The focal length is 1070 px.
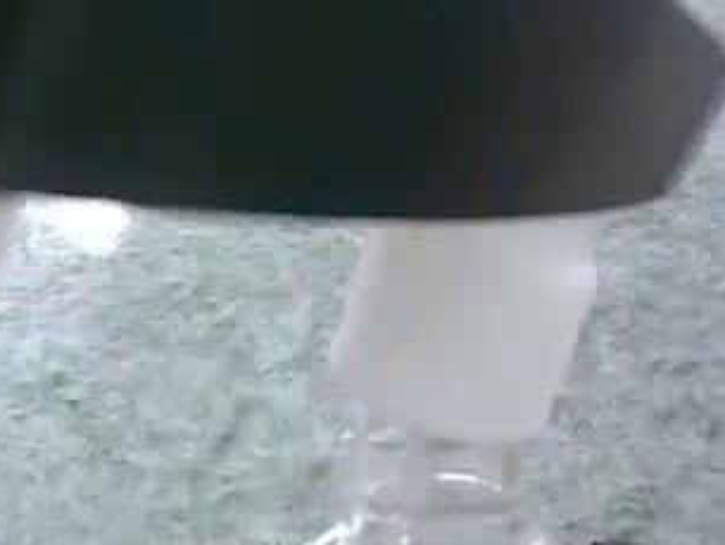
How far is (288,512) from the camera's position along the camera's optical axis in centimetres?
25.9

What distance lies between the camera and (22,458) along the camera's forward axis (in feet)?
0.905

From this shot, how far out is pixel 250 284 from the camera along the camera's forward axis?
1.048 ft

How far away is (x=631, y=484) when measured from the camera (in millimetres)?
262

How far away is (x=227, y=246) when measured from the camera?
1.092ft

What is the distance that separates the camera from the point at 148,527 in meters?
0.259

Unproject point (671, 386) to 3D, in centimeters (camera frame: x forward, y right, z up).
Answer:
(28.6, 8.5, -3.1)

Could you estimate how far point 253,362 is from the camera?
29.6 cm

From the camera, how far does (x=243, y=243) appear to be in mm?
334

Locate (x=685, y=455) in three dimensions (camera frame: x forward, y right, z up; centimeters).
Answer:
(26.8, 8.3, -4.7)

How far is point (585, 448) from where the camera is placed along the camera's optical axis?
271mm

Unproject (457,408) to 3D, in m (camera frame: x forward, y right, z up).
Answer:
(0.112, 0.010, -0.014)
